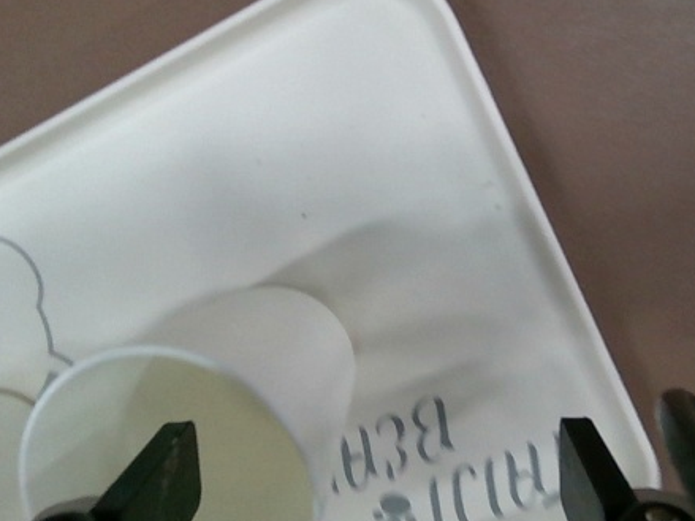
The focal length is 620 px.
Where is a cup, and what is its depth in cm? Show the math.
Location: (254, 365)
Edge pixels: (48, 389), (330, 462)
Size in pixels = sqrt((330 - 48)^2 + (462 - 389)^2) = 291 px
Real size ≈ 7.5 cm
Depth = focal length * real size / size in pixels = 620 * 7.5 / 291 = 16.0 cm
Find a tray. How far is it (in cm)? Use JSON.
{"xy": [317, 148], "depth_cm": 21.1}
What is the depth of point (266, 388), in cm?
14.9
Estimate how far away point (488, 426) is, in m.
0.221
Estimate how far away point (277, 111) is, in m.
0.210
